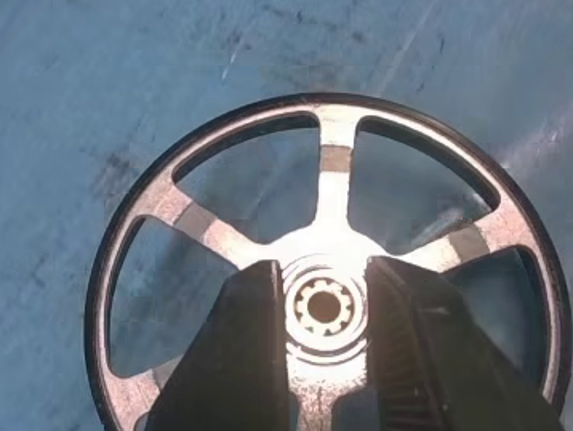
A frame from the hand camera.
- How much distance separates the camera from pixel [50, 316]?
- About 6.0 in
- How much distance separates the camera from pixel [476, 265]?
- About 5.1 in
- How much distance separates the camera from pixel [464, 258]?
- About 4.4 in
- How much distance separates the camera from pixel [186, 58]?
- About 6.5 in
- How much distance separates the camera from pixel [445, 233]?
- About 4.7 in
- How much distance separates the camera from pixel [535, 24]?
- About 5.5 in
